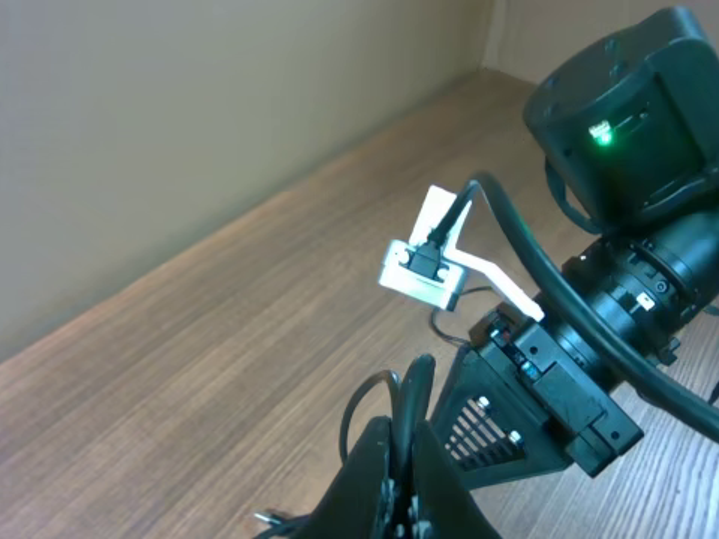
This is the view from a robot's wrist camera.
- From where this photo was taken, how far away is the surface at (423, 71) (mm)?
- Close to 816 millimeters.
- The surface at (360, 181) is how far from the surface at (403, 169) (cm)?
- Somewhere around 7.0 centimeters.
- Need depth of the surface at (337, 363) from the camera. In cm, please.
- That's 48.2 centimeters.
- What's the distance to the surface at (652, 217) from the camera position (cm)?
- 19.4 centimeters, roughly.
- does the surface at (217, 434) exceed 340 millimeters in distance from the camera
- Yep.
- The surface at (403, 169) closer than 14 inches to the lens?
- Nope.
